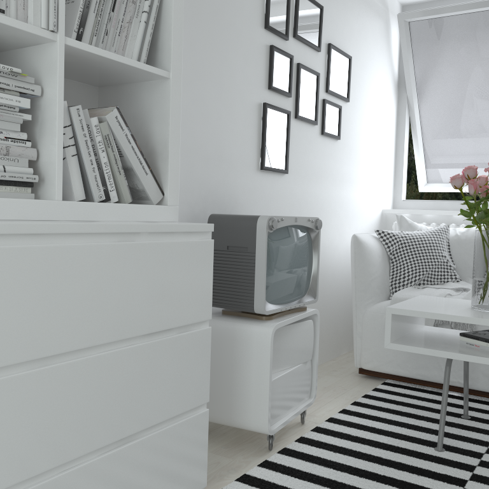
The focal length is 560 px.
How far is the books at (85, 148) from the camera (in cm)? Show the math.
Edges: (77, 105), (95, 202)
Physical size ≈ 25.2 cm
Size in the image = √((95 − 77)² + (202 − 105)²) = 99 px
Depth = focal length × physical size ÷ size in the image = 560 × 25.2 ÷ 99 = 142.5 cm
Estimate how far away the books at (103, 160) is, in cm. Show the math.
Edges: (91, 118), (113, 202)
Physical size ≈ 23.3 cm
Size in the image = √((113 − 91)² + (202 − 118)²) = 87 px
Depth = focal length × physical size ÷ size in the image = 560 × 23.3 ÷ 87 = 150.0 cm
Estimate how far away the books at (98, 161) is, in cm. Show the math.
Edges: (88, 110), (109, 202)
Physical size ≈ 24.6 cm
Size in the image = √((109 − 88)² + (202 − 110)²) = 94 px
Depth = focal length × physical size ÷ size in the image = 560 × 24.6 ÷ 94 = 146.6 cm
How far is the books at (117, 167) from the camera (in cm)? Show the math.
Edges: (104, 121), (126, 203)
Physical size ≈ 23.0 cm
Size in the image = √((126 − 104)² + (203 − 121)²) = 85 px
Depth = focal length × physical size ÷ size in the image = 560 × 23.0 ÷ 85 = 151.5 cm
